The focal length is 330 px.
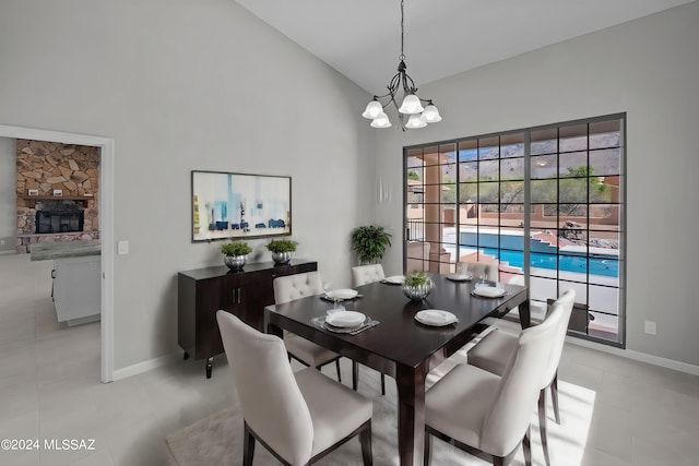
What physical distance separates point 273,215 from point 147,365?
204cm

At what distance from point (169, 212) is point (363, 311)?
7.44 ft

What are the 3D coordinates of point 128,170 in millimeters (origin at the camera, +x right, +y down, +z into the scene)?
(-2009, -565, 3012)

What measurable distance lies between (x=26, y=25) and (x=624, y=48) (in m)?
5.25

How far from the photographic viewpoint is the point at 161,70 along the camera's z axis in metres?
3.18

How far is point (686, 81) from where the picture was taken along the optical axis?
3012 mm

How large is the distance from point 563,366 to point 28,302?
7.25 metres

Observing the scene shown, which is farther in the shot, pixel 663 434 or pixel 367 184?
pixel 367 184

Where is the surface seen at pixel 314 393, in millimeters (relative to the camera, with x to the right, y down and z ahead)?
(-191, 864, 1785)

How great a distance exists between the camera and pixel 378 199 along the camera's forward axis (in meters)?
5.62

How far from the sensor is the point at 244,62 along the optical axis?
3.82 meters

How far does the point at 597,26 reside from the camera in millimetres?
3410

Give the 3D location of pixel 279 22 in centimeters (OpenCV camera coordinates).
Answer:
(-85, -253, 398)

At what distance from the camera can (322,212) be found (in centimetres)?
481

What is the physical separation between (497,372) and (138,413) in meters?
2.62

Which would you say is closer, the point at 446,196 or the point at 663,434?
the point at 663,434

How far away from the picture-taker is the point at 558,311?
174 cm

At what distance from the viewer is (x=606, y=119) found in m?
3.48

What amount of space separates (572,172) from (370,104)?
107 inches

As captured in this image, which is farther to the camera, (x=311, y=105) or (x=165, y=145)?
(x=311, y=105)

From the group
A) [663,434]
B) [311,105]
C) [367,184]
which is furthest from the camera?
[367,184]

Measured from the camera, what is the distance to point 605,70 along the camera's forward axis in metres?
3.43

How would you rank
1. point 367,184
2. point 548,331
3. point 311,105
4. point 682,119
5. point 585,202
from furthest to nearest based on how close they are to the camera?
1. point 367,184
2. point 311,105
3. point 585,202
4. point 682,119
5. point 548,331
